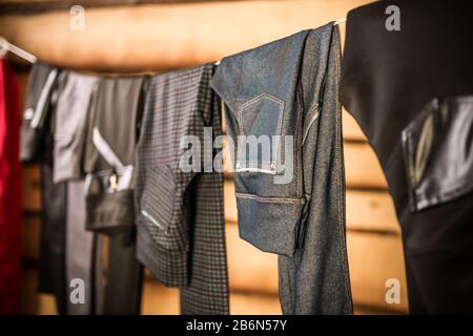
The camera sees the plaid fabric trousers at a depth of 99.2 cm.
